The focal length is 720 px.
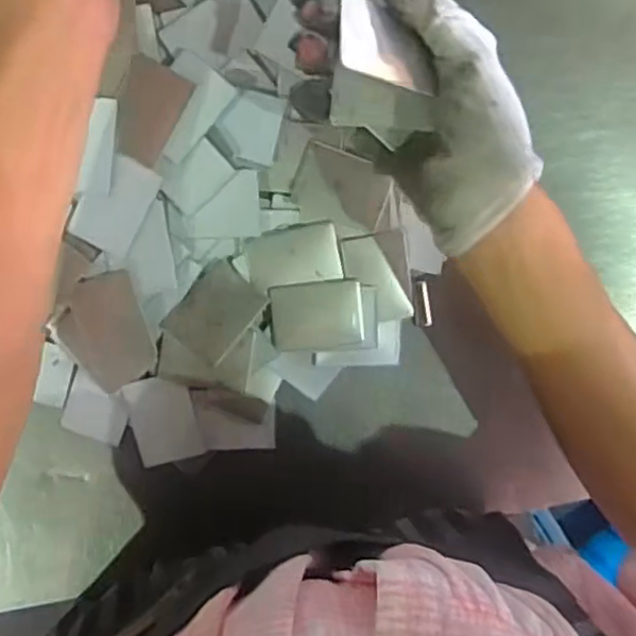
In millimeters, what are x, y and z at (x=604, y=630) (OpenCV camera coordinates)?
(119, 129, 301)

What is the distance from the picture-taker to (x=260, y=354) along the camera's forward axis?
0.387m

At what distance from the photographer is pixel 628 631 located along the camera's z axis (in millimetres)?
294

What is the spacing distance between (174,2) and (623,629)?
353mm

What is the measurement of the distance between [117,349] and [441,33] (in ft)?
0.739

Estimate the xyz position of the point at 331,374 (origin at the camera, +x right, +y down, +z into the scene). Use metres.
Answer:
(0.008, 0.031, 0.401)

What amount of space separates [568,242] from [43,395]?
276 millimetres

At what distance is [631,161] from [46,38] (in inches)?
12.51

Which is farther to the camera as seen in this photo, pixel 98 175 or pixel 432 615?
pixel 98 175

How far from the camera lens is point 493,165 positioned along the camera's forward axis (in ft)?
0.962

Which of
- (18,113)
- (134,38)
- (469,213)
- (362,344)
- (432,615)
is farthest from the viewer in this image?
(362,344)

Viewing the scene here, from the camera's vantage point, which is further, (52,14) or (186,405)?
(186,405)

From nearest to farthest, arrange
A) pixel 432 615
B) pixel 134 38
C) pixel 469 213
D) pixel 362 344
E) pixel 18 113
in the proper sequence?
pixel 432 615, pixel 18 113, pixel 469 213, pixel 134 38, pixel 362 344

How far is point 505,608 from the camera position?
253 millimetres

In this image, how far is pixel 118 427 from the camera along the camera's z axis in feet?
1.286

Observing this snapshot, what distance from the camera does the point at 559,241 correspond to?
1.019 ft

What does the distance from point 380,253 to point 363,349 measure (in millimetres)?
54

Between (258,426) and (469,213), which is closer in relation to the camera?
(469,213)

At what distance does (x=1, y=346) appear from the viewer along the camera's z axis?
0.277 m

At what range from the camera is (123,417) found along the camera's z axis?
0.391 meters

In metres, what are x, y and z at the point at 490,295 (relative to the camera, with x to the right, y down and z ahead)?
(0.077, -0.010, 0.326)

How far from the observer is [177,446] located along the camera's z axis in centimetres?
39.3

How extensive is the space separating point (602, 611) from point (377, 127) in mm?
232
